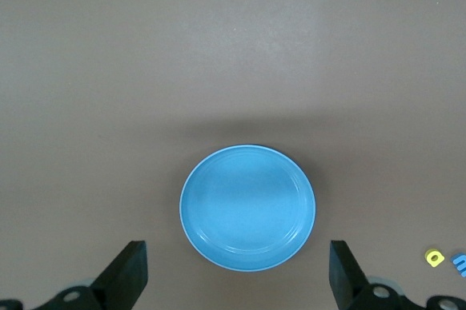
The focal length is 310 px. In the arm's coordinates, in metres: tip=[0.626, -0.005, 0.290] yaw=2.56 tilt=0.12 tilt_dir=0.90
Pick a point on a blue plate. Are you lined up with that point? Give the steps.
Blue plate: at (248, 199)
Spot straight below the gripper: (253, 132)
Error right in the picture ≈ -0.010 m
Error up in the picture ≈ -0.102 m
Picture right, in the arm's axes = (cos(yaw), sin(yaw)) = (cos(2.56), sin(2.56)) = (-0.836, 0.549)
Picture up, in the arm's axes = (-sin(yaw), cos(yaw)) = (-0.549, -0.836)
Move = error right × picture right + error up × picture up = -0.010 × (-0.836, 0.549) + (-0.102) × (-0.549, -0.836) = (0.064, 0.080) m
New position = tip + move = (0.626, -0.005) + (0.064, 0.080) = (0.690, 0.075) m
Length of the move = √(0.064² + 0.080²) = 0.102 m
Lined up (within 0.02 m)? 0.102 ≥ 0.02, so no
